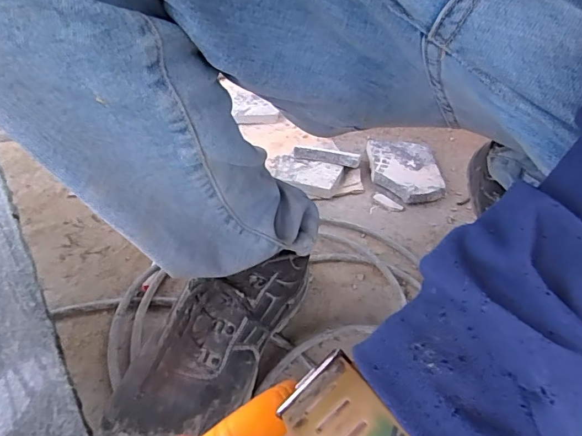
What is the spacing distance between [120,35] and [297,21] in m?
0.102

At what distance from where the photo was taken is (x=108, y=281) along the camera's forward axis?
1.934 ft

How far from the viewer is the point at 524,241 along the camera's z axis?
119 mm

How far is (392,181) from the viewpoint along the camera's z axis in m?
0.692

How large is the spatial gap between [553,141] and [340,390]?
169 mm

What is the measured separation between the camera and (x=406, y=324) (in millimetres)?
137

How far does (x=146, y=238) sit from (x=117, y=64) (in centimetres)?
12.2

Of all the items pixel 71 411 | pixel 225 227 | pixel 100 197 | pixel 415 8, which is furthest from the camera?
pixel 225 227

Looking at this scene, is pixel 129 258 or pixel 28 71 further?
pixel 129 258

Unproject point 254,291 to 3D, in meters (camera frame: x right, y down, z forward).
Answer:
(-0.031, 0.066, 0.408)

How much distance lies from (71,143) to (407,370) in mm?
199

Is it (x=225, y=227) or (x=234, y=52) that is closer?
(x=234, y=52)

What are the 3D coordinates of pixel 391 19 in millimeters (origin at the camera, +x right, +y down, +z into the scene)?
(54, -106, 223)

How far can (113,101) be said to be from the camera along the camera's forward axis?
0.715 feet

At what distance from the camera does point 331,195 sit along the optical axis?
2.289 ft

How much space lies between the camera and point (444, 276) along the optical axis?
129 mm

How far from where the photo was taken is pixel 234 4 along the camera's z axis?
0.740ft

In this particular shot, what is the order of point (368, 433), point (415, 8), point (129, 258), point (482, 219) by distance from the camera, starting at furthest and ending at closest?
point (129, 258), point (415, 8), point (482, 219), point (368, 433)

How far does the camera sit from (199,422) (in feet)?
1.202

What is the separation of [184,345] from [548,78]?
1.136ft

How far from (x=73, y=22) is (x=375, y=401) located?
0.587 ft

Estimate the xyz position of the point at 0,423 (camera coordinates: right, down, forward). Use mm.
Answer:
(-131, 94, 227)

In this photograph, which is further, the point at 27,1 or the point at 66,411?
the point at 66,411
